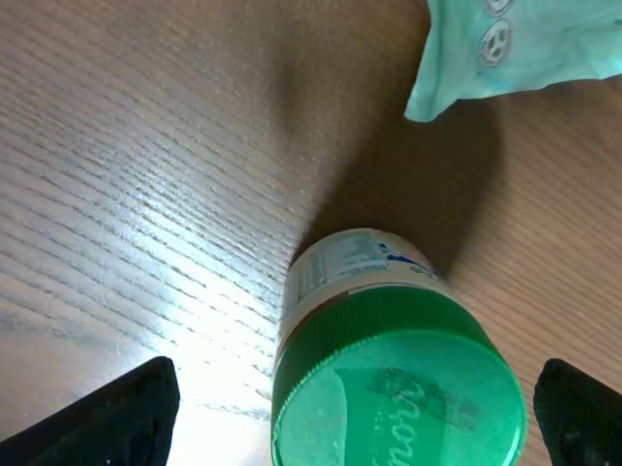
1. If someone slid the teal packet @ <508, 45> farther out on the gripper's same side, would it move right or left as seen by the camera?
Right
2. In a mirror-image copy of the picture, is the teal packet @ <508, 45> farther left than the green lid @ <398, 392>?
Yes
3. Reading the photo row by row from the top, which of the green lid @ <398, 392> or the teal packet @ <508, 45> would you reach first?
The teal packet
